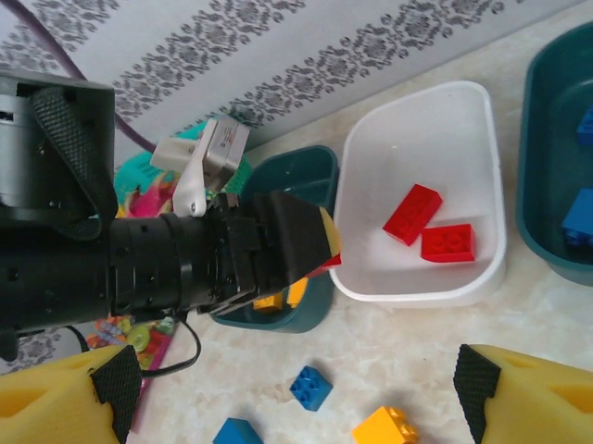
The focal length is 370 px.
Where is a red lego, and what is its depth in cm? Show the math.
Pixel: (422, 201)
Edges: (395, 237), (431, 189)
Apparent span = sqrt((431 - 395)^2 + (237 - 189)^2) = 60 px
True span: about 6.5 cm
Distance = focal length * true span / apparent span = 370 * 6.5 / 60 = 40.1 cm
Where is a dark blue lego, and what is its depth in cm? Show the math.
Pixel: (577, 226)
Edges: (577, 197), (577, 246)
Apparent span = 246 - 197 = 49 px
True span: about 4.0 cm
Distance = focal length * true span / apparent span = 370 * 4.0 / 49 = 30.2 cm
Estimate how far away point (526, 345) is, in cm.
29.7
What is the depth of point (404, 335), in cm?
36.1
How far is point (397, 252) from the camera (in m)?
0.407
